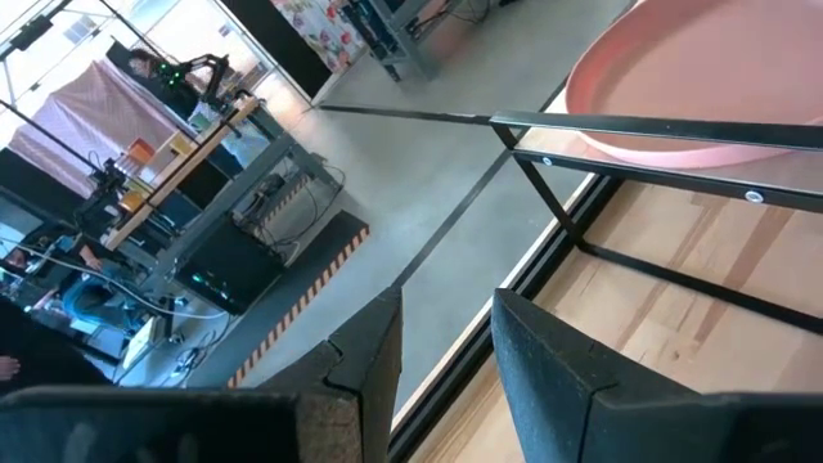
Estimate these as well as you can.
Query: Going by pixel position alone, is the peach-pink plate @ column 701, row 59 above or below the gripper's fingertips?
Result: above
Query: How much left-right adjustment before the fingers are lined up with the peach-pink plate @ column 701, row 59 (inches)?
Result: right: 6.8 inches
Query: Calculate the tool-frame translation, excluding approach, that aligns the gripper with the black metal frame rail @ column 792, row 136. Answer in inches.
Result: right: 5.4 inches and up: 1.4 inches
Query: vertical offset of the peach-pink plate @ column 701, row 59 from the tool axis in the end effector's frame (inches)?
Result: up: 2.8 inches
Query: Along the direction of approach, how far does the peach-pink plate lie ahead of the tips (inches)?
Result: 7.5 inches
